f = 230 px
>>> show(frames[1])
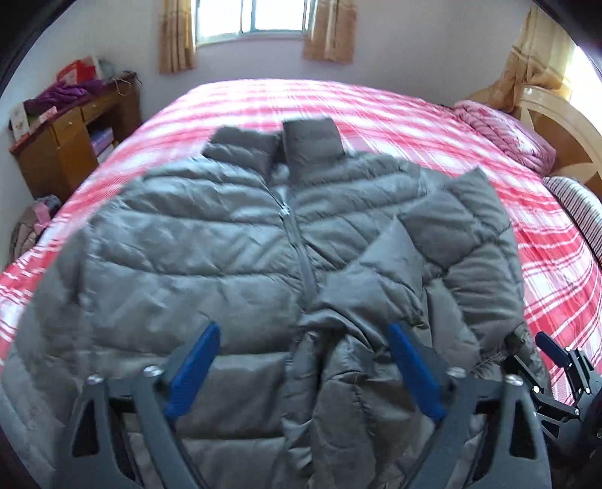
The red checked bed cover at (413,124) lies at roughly 572mm from the camera.
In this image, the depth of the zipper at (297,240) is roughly 203mm.
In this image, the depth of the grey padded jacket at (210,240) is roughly 187mm.
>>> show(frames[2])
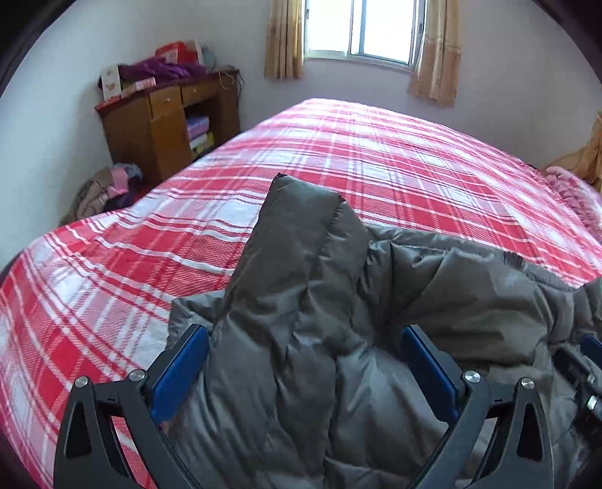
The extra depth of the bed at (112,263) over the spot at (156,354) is 54mm.
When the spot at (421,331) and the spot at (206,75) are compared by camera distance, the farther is the spot at (206,75).
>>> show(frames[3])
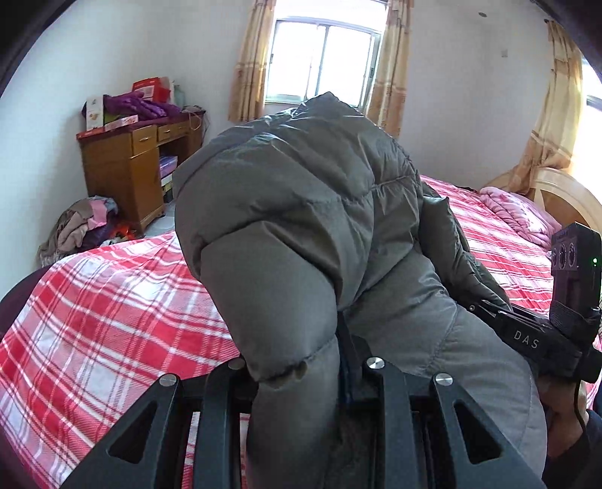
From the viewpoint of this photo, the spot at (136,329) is 231mm away.
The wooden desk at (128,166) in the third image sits 992mm from the camera.
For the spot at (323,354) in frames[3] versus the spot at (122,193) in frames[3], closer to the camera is the spot at (323,354) in frames[3].
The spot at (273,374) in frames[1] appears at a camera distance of 127mm.
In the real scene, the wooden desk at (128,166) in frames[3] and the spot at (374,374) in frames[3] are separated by 1528mm, point to point.
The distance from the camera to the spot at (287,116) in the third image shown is 99mm.
